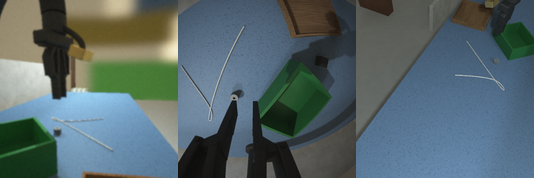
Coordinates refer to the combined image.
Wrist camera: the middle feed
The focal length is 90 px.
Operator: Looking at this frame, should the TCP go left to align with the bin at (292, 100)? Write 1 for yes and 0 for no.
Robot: 0
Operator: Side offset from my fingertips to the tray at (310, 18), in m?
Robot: 0.164 meters right.
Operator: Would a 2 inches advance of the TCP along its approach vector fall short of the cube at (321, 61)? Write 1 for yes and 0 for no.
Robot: 1
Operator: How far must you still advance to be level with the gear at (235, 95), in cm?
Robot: 10.6 centimeters from the fingertips.
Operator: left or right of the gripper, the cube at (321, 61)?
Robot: Right, I think.
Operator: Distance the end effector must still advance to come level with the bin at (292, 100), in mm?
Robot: Approximately 115 millimeters.
